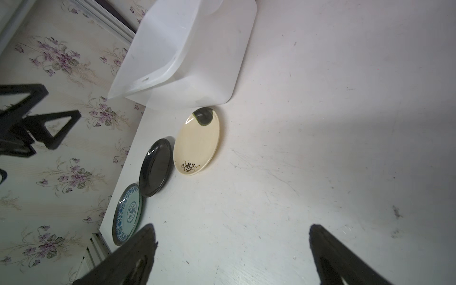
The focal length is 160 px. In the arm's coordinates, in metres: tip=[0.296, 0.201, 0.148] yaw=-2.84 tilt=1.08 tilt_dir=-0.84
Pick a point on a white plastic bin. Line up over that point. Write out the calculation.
White plastic bin: pixel (179, 69)
Spot straight below the gripper: (300, 228)
Error right in the picture: about -0.105 m
Error up in the picture: about 0.210 m
Picture right, in the arm's axes = (cos(yaw), sin(yaw)) = (cos(-2.84), sin(-2.84)) = (-0.955, -0.297)
Picture up, in the arm's axes = (-sin(yaw), cos(yaw)) = (0.297, -0.955)
Move = error right * picture right + error up * picture up = -0.105 * (-0.955, -0.297) + 0.210 * (0.297, -0.955) = (0.163, -0.169) m
Goal = tip + move = (0.296, 0.201) + (0.163, -0.169) = (0.459, 0.032) m
Length of the move = sqrt(0.163^2 + (-0.169)^2) = 0.235 m
Lined up already (within 0.02 m)? 0.235 >= 0.02, so no
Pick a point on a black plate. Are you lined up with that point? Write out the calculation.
Black plate: pixel (157, 163)
Spot straight below the gripper: (300, 228)
Error right in the picture: about -0.361 m
Error up in the picture: about 0.152 m
Picture right, in the arm's axes = (cos(yaw), sin(yaw)) = (cos(-2.84), sin(-2.84)) = (-0.955, -0.297)
Picture up, in the arm's axes = (-sin(yaw), cos(yaw)) = (0.297, -0.955)
Move = error right * picture right + error up * picture up = -0.361 * (-0.955, -0.297) + 0.152 * (0.297, -0.955) = (0.390, -0.038) m
Goal = tip + move = (0.296, 0.201) + (0.390, -0.038) = (0.686, 0.163) m
Length of the move = sqrt(0.390^2 + (-0.038)^2) = 0.392 m
Lined up (within 0.02 m)? 0.392 >= 0.02, so no
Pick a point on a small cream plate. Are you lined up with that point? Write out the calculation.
Small cream plate: pixel (197, 140)
Spot straight below the gripper: (300, 228)
Error right in the picture: about -0.201 m
Error up in the picture: about 0.173 m
Picture right, in the arm's axes = (cos(yaw), sin(yaw)) = (cos(-2.84), sin(-2.84)) = (-0.955, -0.297)
Picture up, in the arm's axes = (-sin(yaw), cos(yaw)) = (0.297, -0.955)
Move = error right * picture right + error up * picture up = -0.201 * (-0.955, -0.297) + 0.173 * (0.297, -0.955) = (0.243, -0.106) m
Goal = tip + move = (0.296, 0.201) + (0.243, -0.106) = (0.539, 0.095) m
Length of the move = sqrt(0.243^2 + (-0.106)^2) = 0.265 m
Lined up (within 0.02 m)? 0.265 >= 0.02, so no
